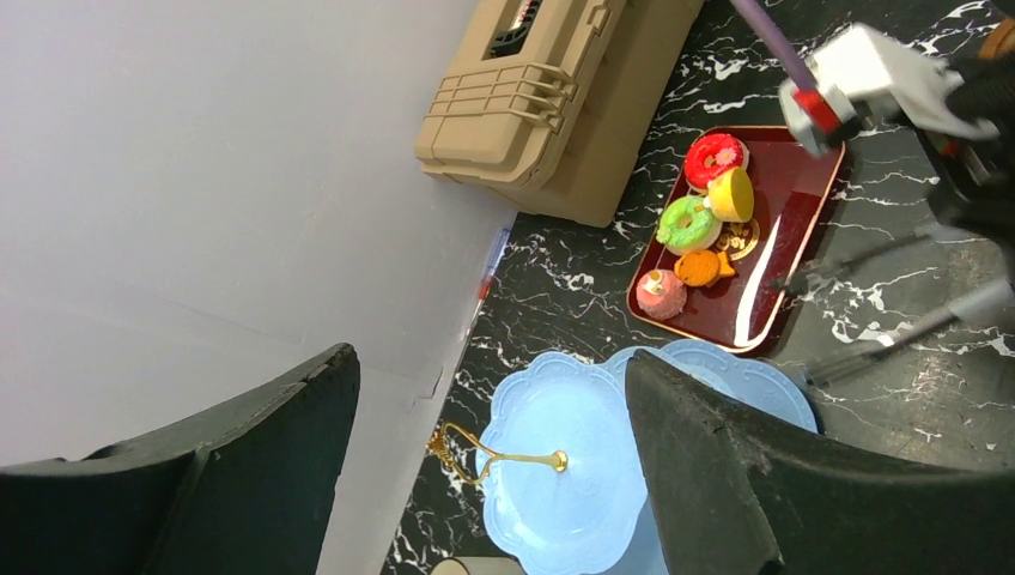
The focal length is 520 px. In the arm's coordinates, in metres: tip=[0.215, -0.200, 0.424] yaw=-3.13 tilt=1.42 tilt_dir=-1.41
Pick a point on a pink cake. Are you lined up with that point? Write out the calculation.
Pink cake: pixel (661, 292)
Going straight down, the gripper lands at: (846, 484)
Offset right in the picture ≈ -0.118 m
Offset up in the picture ≈ 0.204 m
Picture right, in the arm's axes = (cos(yaw), sin(yaw)) = (cos(-3.13), sin(-3.13)) = (-1.000, -0.012)
Picture up, in the arm's axes = (-sin(yaw), cos(yaw)) = (0.012, -1.000)
Move = offset right × picture right + offset up × picture up = -0.118 × (-1.000, -0.012) + 0.204 × (0.012, -1.000) = (0.120, -0.203) m
Goal = tip + move = (0.215, -0.200) + (0.120, -0.203) = (0.335, -0.403) m
Distance to move = √(0.120² + (-0.203)²) = 0.236 m
Lined up (within 0.02 m)? 0.236 ≥ 0.02, so no
